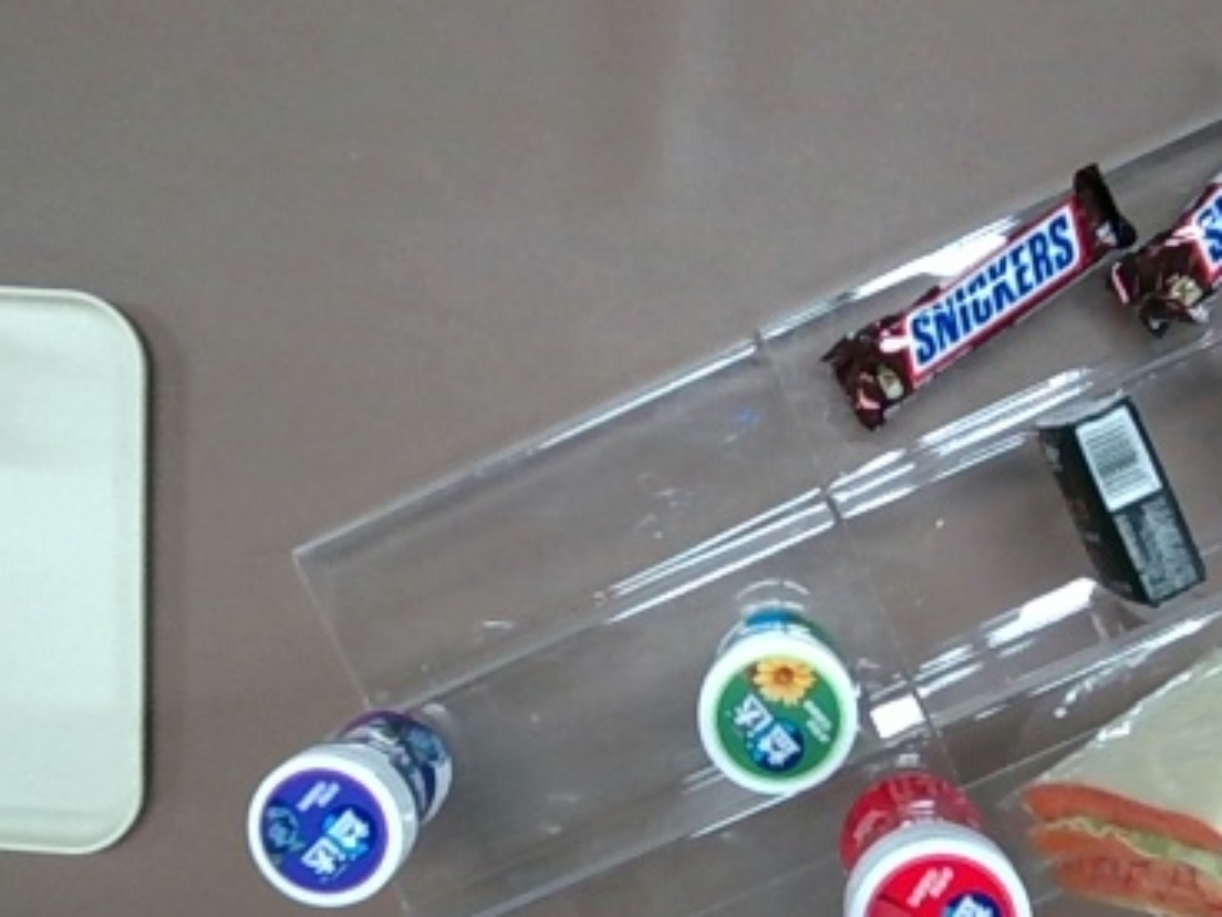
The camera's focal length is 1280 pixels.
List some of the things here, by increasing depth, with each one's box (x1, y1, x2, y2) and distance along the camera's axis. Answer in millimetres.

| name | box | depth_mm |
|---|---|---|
| small white bottle | [249, 711, 452, 907] | 442 |
| small black box | [1036, 399, 1205, 608] | 453 |
| chocolate bar | [824, 163, 1136, 429] | 543 |

